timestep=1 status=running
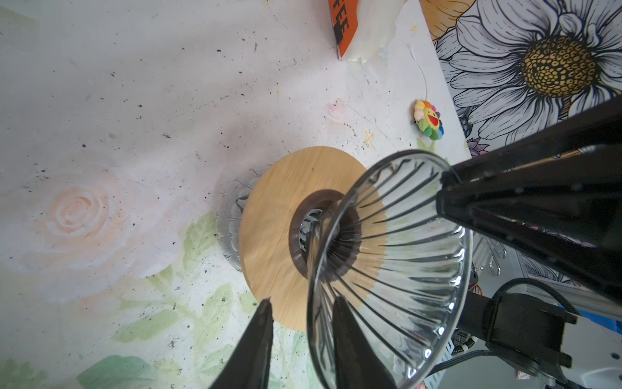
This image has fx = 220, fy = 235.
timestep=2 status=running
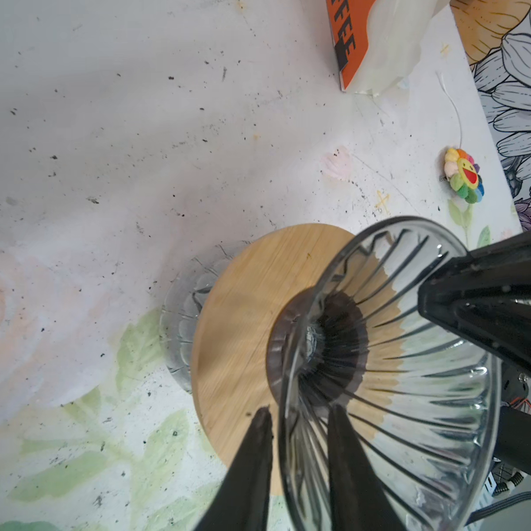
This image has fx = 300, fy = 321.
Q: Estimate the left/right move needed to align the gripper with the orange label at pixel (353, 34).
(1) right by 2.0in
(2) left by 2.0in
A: (1)
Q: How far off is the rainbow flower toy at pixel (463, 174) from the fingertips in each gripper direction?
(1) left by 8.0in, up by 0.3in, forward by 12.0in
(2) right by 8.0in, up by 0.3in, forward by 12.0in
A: (2)
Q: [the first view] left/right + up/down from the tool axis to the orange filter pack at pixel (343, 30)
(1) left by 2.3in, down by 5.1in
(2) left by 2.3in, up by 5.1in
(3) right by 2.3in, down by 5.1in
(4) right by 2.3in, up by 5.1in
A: (4)
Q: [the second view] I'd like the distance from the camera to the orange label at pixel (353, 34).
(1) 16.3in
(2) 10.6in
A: (2)
